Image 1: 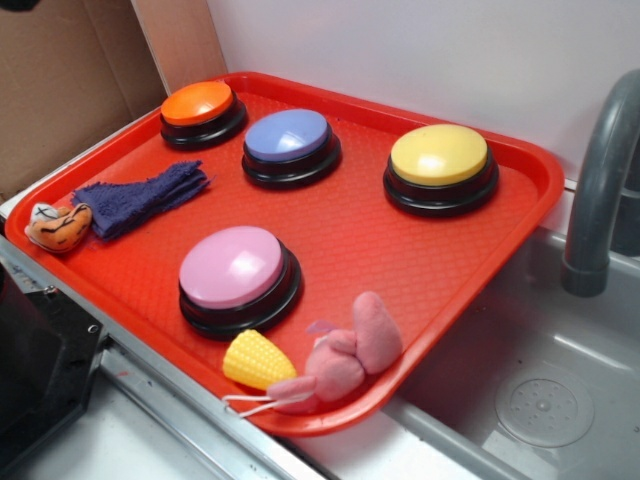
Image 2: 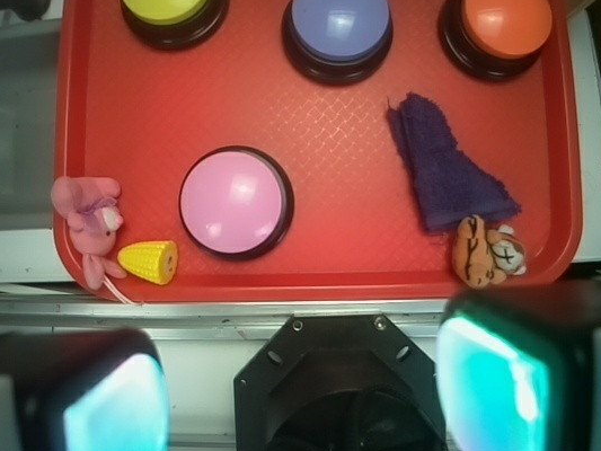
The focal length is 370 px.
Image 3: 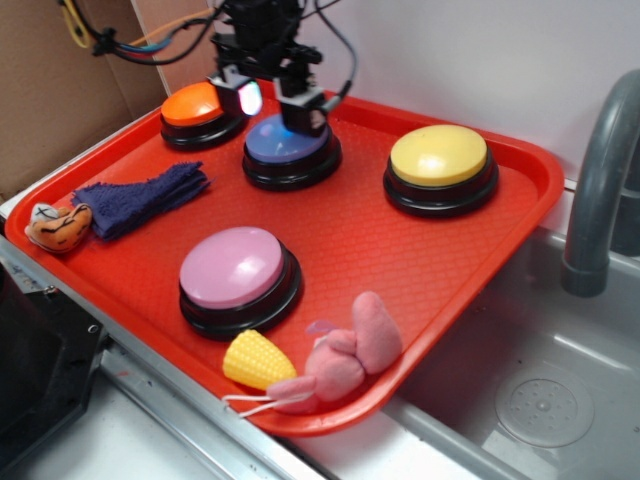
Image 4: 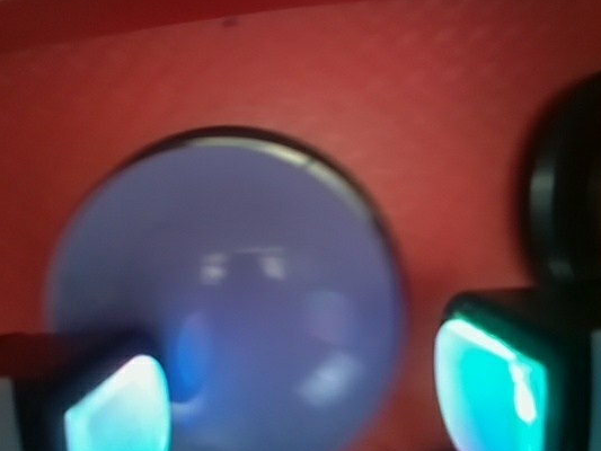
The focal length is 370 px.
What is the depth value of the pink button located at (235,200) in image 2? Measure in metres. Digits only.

0.26

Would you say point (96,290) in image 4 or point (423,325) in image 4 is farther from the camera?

point (423,325) in image 4

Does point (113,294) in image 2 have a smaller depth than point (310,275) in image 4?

No.

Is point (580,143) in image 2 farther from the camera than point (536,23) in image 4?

Yes.

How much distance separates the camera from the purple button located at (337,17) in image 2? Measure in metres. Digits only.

0.26

